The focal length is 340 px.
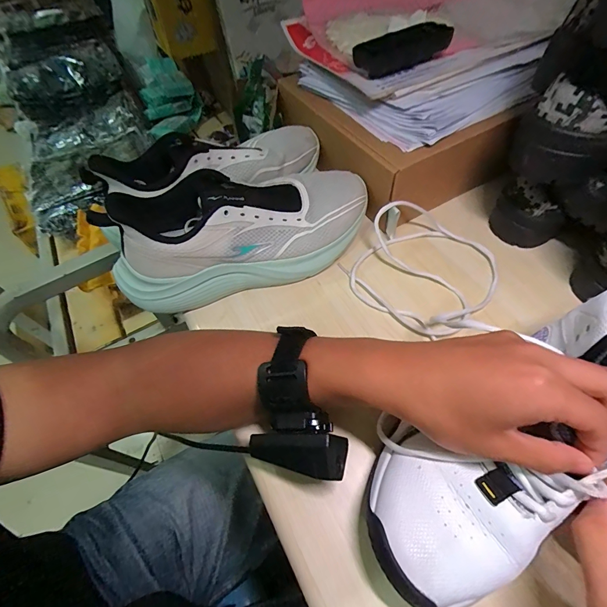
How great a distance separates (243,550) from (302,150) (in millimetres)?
531

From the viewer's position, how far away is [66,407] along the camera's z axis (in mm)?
250

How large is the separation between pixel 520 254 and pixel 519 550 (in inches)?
12.20

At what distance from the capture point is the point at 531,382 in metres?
0.177

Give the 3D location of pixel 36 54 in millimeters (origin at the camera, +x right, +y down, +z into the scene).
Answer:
(-1147, -1069, 1454)

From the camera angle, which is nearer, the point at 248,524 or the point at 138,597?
the point at 138,597

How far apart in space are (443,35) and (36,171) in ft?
3.597

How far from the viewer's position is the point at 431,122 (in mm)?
350

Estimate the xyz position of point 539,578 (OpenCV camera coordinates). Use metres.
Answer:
(0.159, 0.185, 0.227)

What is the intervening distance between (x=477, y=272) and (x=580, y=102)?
0.166m

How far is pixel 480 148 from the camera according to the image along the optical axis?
1.261ft

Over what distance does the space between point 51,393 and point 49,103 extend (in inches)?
58.57

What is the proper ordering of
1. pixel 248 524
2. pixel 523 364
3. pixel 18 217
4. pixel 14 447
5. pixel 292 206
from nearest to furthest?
1. pixel 523 364
2. pixel 14 447
3. pixel 292 206
4. pixel 248 524
5. pixel 18 217

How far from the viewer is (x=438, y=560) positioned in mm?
196

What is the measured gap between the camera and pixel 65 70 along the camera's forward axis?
120.1cm

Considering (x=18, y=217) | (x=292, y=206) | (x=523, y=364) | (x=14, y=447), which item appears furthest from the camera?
(x=18, y=217)

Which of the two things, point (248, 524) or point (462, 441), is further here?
point (248, 524)

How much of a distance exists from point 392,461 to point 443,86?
0.392 m

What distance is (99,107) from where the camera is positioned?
1.197m

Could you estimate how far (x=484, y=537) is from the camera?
7.77 inches

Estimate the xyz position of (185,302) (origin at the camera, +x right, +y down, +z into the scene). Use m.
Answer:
(-0.124, -0.002, 0.356)

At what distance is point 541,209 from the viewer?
34.6cm
